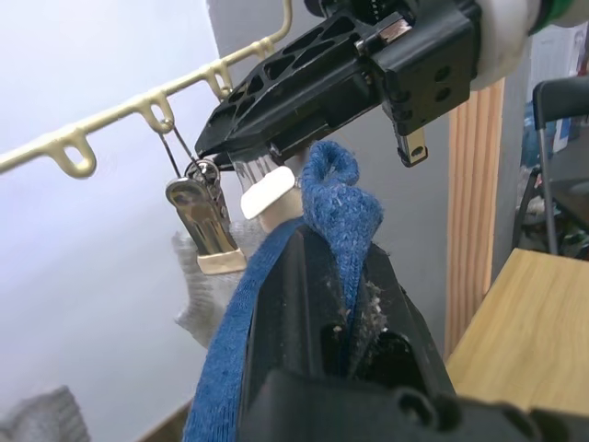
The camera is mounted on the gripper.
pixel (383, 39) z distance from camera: 11 cm
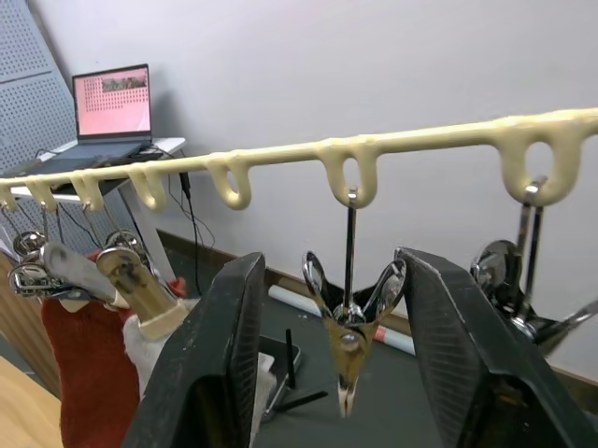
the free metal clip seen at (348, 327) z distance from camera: 10 cm
